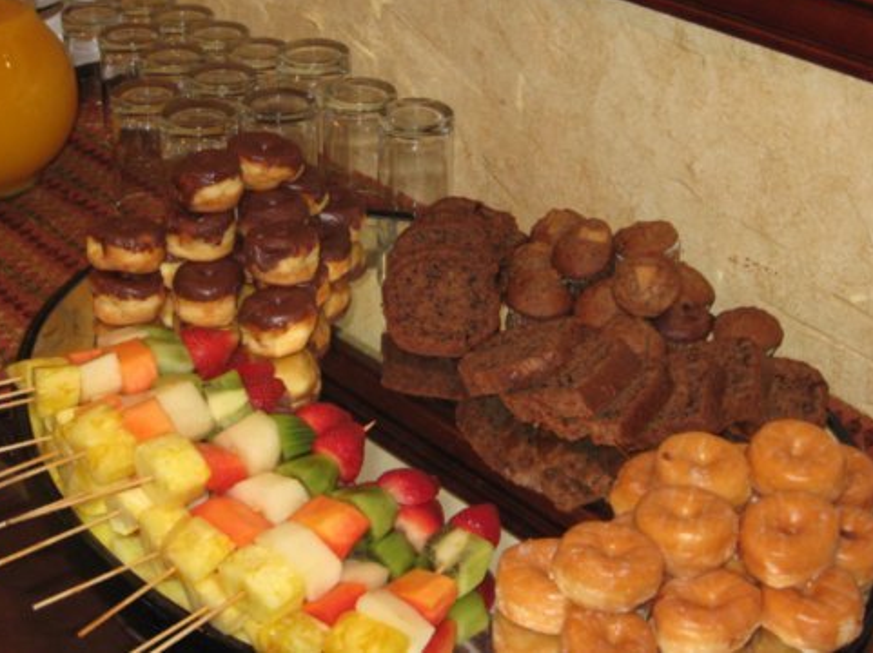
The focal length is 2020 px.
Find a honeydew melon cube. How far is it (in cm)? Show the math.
Pixel: (305, 555)
Opposite edges: (274, 526), (334, 584)
Span in the image = √((334 - 274)² + (584 - 526)²) = 83 px
Real span ≈ 4.5 cm
Distance = focal length × real span / span in the image = 2020 × 4.5 / 83 = 109.5 cm
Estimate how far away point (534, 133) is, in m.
1.375
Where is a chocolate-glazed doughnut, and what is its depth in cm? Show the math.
Pixel: (126, 245)
Opposite edges: (86, 243), (162, 245)
Span in the image = √((162 - 86)² + (245 - 243)²) = 76 px
Real span ≈ 4.9 cm
Distance = focal length × real span / span in the image = 2020 × 4.9 / 76 = 130.2 cm
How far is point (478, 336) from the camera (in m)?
1.241
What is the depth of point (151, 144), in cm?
147.9
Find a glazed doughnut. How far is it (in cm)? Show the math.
Pixel: (607, 566)
Opposite edges: (554, 557), (661, 575)
Span in the image = √((661 - 554)² + (575 - 557)²) = 109 px
Real span ≈ 5.6 cm
Distance = focal length × real span / span in the image = 2020 × 5.6 / 109 = 103.8 cm
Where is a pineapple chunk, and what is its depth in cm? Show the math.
Pixel: (262, 583)
Opposite edges: (225, 559), (298, 608)
Span in the image = √((298 - 225)² + (608 - 559)²) = 88 px
Real span ≈ 4.6 cm
Distance = focal length × real span / span in the image = 2020 × 4.6 / 88 = 105.6 cm
